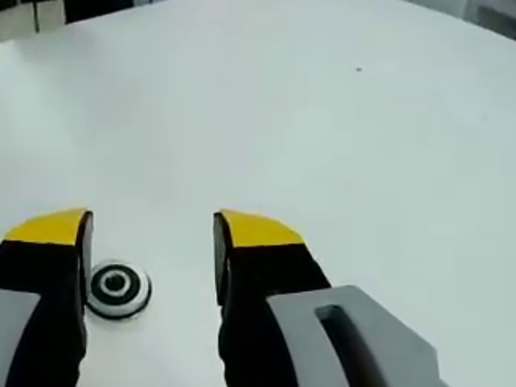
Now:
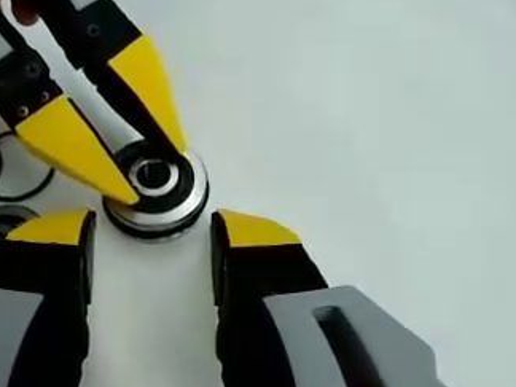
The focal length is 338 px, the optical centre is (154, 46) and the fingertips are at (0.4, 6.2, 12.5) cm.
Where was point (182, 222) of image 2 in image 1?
[138, 307]
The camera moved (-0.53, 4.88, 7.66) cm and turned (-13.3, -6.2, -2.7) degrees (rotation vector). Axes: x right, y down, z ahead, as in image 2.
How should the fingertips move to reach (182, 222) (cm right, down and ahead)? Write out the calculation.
Same point in image 1: (138, 307)
Lens distortion: too large to triangulate
Depth by eye ≈ 11.3 cm
Right of the camera ≈ 1.1 cm
Down from the camera ≈ 6.5 cm
Offset = (right, down, depth) - fingertips = (1.1, 6.5, 11.3) - (0.4, 6.2, 12.5) = (0.7, 0.3, -1.2) cm
Would the fingertips close on that exact spot? yes
